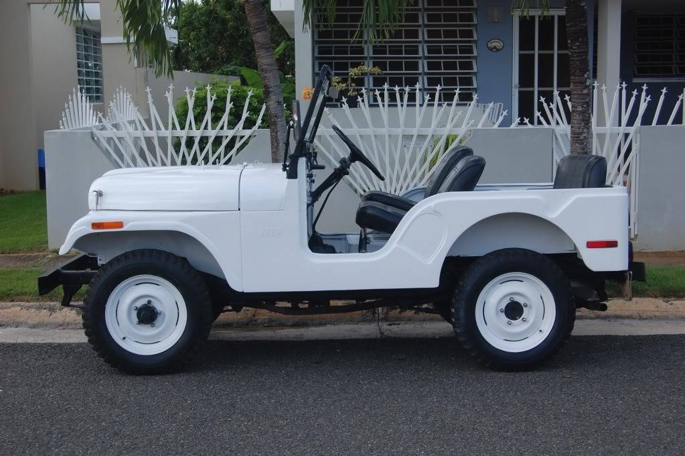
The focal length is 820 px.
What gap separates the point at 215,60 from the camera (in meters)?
27.2

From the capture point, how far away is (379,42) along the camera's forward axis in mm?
12844

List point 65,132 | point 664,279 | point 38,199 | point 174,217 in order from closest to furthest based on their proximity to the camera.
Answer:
1. point 174,217
2. point 664,279
3. point 65,132
4. point 38,199

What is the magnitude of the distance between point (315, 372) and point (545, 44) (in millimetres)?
9305

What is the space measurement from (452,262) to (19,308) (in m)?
3.81

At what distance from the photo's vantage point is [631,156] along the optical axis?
28.7 feet

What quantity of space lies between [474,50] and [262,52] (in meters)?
6.30

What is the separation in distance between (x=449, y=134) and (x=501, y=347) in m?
3.96

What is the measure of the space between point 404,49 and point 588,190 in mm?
8123

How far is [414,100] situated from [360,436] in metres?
9.54

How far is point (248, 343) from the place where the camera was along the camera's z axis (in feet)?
20.7

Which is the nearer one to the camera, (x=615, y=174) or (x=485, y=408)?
(x=485, y=408)

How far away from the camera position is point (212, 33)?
86.6ft

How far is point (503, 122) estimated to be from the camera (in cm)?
1323

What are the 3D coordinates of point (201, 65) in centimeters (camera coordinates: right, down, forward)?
(-474, -544, 2758)

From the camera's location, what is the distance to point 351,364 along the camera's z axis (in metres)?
5.71

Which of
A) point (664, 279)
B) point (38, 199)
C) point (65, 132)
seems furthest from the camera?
point (38, 199)

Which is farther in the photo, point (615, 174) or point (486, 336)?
point (615, 174)

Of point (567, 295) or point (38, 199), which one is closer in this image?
point (567, 295)

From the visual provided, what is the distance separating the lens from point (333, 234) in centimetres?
630

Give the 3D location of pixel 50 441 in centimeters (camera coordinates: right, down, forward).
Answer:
(-155, 113, 437)

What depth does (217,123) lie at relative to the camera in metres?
11.0

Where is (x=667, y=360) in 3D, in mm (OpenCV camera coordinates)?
(2233, 909, 5656)
